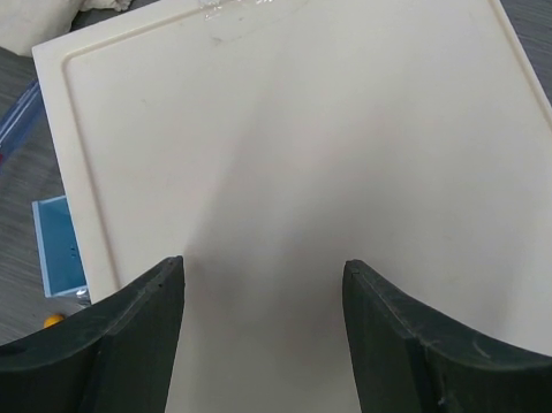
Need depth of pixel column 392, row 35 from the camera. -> 6.6 in.
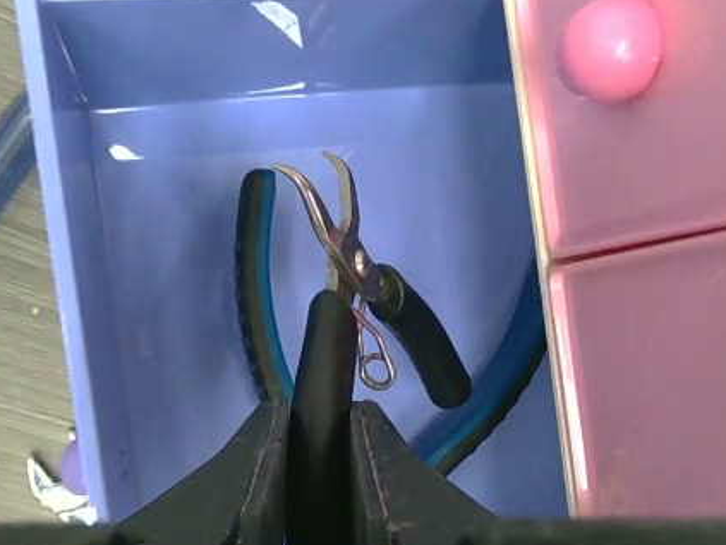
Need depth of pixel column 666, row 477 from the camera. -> 5.3 in.
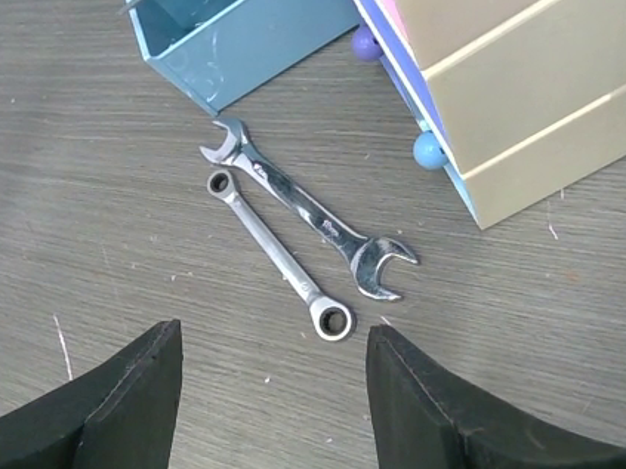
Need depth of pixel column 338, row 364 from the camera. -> 12.5 in.
